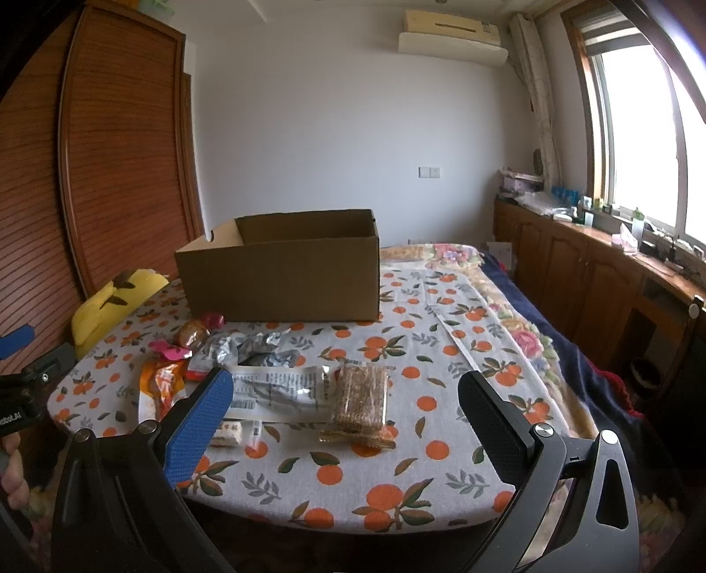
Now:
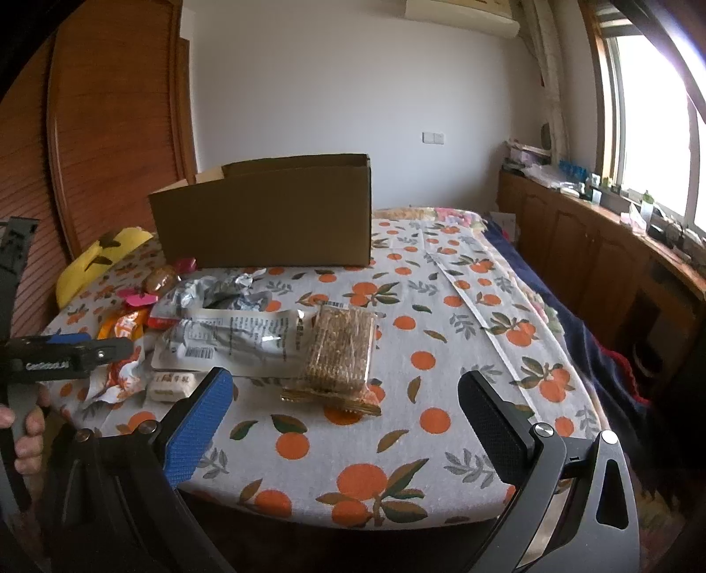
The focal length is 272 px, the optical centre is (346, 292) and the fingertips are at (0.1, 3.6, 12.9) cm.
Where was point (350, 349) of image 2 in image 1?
[370, 399]
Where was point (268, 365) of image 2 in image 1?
[303, 413]
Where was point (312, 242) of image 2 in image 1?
[328, 302]
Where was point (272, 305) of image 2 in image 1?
[299, 360]
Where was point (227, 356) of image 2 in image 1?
[267, 406]
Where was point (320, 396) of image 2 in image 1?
[349, 436]
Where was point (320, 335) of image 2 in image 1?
[346, 389]
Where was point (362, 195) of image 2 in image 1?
[372, 261]
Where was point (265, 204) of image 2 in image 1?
[285, 269]
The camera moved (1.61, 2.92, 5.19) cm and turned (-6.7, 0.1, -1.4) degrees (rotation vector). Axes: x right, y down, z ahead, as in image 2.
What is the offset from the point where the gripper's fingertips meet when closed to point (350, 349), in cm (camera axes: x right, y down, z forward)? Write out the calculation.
In image 1: (370, 399)
Lens distortion: too large to triangulate
Estimated depth ≈ 18.6 cm
Right of the camera = (x − centre x) × depth / focal length = (350 − 346) × 18.6 / 272 = 0.3 cm
Down from the camera = (y − centre y) × depth / focal length = (349 − 292) × 18.6 / 272 = 3.9 cm
From the fingertips = (right, down, depth) − fingertips = (0.3, 3.9, 18.6) − (0.1, 3.6, 12.9) = (0.2, 0.3, 5.7) cm
Would closing now pinch that exact spot? no
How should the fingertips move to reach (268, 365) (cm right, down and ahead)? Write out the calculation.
In image 1: (303, 413)
Lens distortion: small
Without the rotation = (303, 413) rotated by (6.7, -0.1, 1.4) degrees = (302, 376)
Shift in x = 302 − 268 = 34 px
Pixels from centre = 302 − 346 = -44 px
Depth = (focal length × move right − pixels from centre × move ahead) / shift = (272 × 1.61 − (-44) × 5.19) / 34 = (437.92 − (-228.36)) / 34 = 666.28 / 34 = 19.6 cm
Right of the camera ≈ -5.9 cm
Down from the camera ≈ 5.6 cm
From the fingertips = (right, down, depth) − fingertips = (-5.9, 5.6, 19.6) − (0.1, 3.6, 12.9) = (-6.0, 2.0, 6.7) cm
Would closing now pinch that exact spot? no
